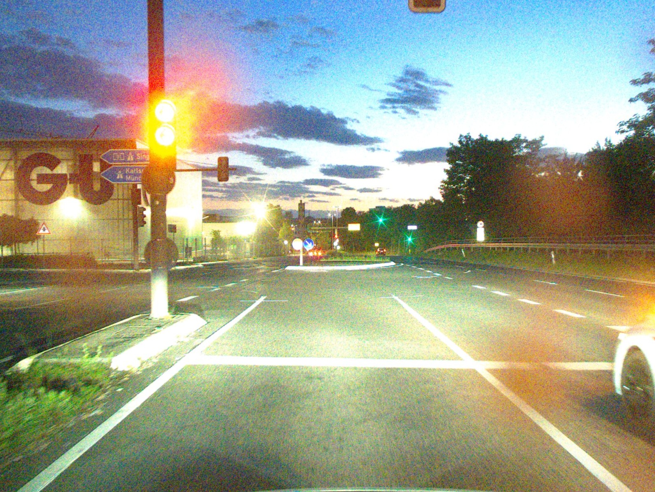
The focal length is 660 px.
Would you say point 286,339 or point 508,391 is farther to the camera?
point 286,339

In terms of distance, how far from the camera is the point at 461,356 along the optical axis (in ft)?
28.9

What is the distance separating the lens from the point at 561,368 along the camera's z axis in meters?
8.02

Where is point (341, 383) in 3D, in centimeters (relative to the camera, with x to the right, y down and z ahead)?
(15, 141, 714)

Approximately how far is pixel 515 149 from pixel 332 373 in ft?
205

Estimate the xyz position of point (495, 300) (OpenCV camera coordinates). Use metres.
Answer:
(4.54, 1.40, 17.75)

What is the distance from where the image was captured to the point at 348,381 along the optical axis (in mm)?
7130

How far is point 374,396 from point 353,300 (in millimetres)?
10777

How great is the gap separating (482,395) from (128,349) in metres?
4.38

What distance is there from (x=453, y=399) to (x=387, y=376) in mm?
1268

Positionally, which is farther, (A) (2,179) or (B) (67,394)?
(A) (2,179)

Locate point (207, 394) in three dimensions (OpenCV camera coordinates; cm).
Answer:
(-120, 141, 666)

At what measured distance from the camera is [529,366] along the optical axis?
8.22m

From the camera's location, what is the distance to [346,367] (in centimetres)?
803

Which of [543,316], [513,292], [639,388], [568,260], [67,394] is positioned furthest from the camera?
[568,260]

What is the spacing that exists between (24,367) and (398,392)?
4218 mm

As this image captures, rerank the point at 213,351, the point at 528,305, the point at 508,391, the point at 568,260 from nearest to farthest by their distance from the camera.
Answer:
the point at 508,391, the point at 213,351, the point at 528,305, the point at 568,260

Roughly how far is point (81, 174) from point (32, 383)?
210 ft

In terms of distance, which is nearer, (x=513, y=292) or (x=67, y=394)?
(x=67, y=394)

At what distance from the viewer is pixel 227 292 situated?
65.3 ft

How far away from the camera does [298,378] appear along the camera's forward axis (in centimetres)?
731

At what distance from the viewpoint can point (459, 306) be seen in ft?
53.1

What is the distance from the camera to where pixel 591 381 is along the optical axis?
735 cm
